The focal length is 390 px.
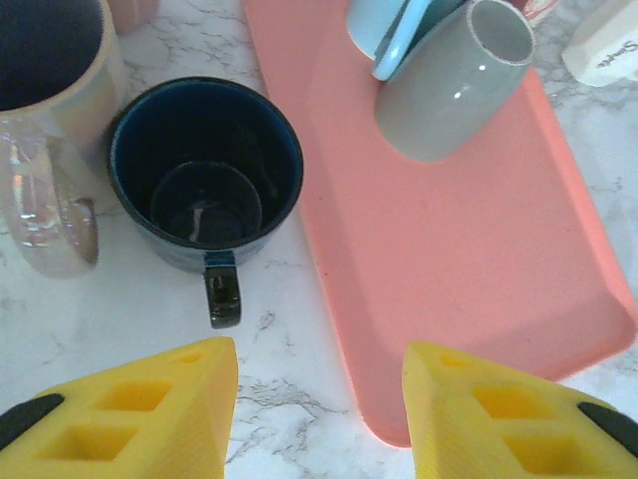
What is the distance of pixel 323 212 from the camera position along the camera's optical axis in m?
0.283

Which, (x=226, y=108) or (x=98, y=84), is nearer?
(x=98, y=84)

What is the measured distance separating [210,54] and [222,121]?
11.0 centimetres

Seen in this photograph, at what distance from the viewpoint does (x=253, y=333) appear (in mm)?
249

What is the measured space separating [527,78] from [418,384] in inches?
15.50

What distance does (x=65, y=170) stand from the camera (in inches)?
6.75

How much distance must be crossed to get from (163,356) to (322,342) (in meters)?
0.189

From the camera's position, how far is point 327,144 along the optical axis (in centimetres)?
29.9

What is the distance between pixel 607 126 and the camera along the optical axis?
0.406 meters

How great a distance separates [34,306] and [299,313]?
0.508 feet

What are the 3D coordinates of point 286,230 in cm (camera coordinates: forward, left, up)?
(27.4, 2.2, 0.5)

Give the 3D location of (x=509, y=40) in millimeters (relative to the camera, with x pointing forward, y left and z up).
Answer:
(241, -120, 123)

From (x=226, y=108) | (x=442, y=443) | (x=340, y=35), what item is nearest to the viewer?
(x=442, y=443)

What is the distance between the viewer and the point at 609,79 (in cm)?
39.0

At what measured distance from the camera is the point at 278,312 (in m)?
0.257

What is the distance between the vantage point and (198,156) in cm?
25.3

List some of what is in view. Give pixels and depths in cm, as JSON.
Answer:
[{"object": "pale mug", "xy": [50, 131], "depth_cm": 14.7}, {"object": "dark blue mug", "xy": [204, 175], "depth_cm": 26.1}]

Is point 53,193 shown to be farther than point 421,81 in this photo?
No
